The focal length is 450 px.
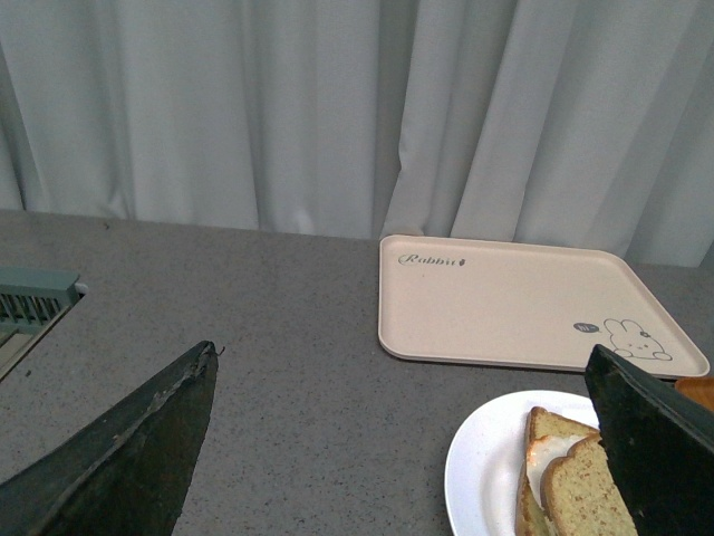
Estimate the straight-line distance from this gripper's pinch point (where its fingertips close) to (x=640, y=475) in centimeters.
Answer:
5.0

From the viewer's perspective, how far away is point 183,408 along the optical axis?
0.082 metres

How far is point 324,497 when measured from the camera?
1.149 ft

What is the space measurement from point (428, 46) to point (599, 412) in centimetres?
53.6

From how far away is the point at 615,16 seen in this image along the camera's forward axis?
0.521m

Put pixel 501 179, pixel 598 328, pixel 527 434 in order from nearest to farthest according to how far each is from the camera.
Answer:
1. pixel 527 434
2. pixel 598 328
3. pixel 501 179

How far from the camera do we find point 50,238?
0.660m

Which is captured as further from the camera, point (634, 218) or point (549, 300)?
point (634, 218)

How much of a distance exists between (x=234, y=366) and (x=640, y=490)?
425 mm

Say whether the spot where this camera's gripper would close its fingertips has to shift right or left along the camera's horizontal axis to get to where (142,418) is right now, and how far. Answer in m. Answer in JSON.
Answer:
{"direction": "left", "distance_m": 0.044}

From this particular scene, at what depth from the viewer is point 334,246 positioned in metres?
0.687

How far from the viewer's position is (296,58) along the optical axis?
1.860 ft

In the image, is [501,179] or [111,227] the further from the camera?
[111,227]

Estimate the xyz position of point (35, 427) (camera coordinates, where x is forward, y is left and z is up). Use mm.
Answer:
(389, 284, -135)

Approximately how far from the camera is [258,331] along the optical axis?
51.2 centimetres

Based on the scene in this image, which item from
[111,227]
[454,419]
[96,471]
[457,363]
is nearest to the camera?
[96,471]

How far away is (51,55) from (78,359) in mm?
412

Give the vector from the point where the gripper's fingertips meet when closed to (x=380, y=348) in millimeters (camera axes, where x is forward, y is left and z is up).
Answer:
(396, -18, -62)

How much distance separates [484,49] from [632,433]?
1.899 ft

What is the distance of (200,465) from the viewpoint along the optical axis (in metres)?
0.367

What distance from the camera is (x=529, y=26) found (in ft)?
1.701

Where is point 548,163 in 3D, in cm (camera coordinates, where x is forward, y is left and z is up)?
(62.8, -27.1, 15.7)

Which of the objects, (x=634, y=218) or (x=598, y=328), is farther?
(x=634, y=218)

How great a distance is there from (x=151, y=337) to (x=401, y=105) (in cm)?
42.8

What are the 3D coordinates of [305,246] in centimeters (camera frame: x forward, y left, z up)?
(68.1, 7.9, 4.3)

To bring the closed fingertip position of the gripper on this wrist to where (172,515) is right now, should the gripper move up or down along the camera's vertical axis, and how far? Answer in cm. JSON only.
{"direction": "down", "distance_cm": 2.3}

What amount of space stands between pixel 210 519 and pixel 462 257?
48.6 centimetres
